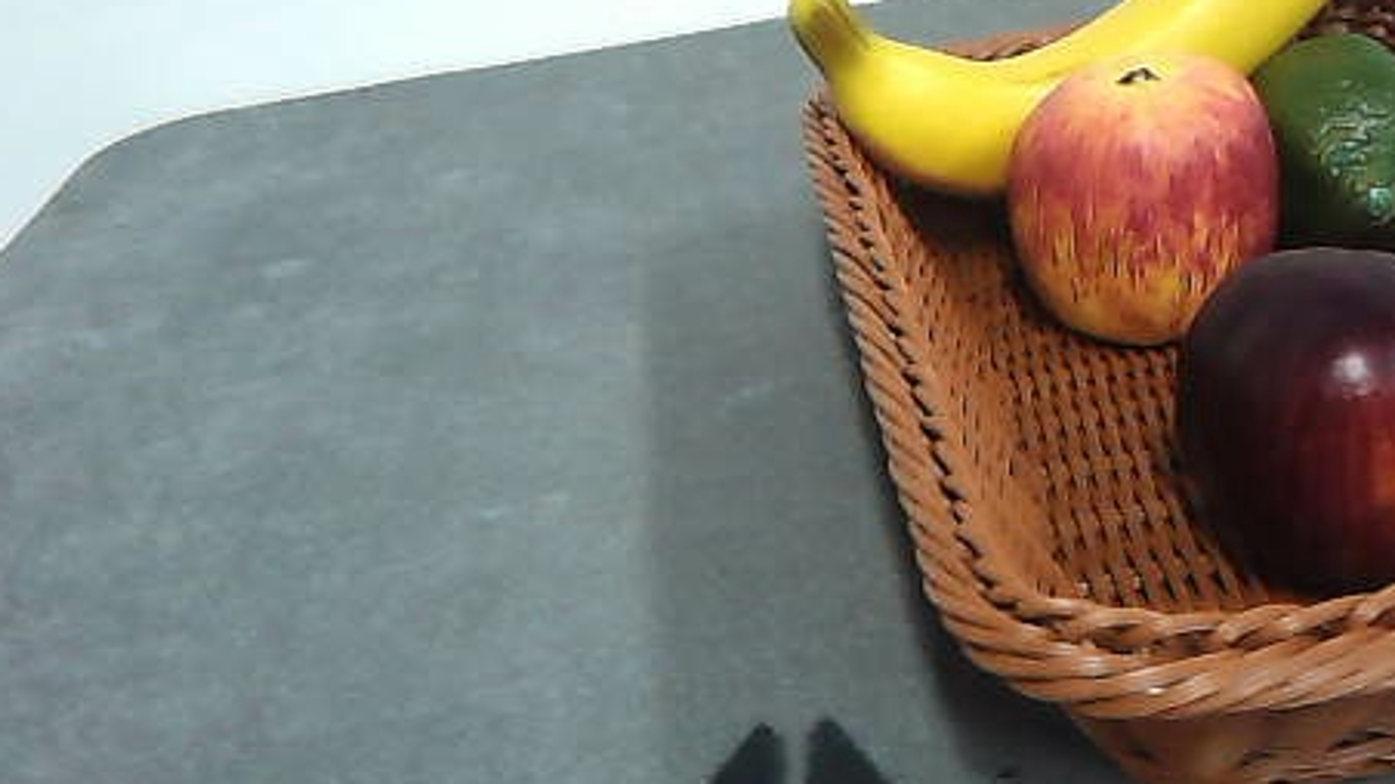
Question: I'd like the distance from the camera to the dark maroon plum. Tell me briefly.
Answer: Looks like 26.3cm.

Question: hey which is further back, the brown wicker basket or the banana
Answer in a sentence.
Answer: The banana, it's more distant.

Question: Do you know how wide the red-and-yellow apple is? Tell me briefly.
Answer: 6.8cm or so.

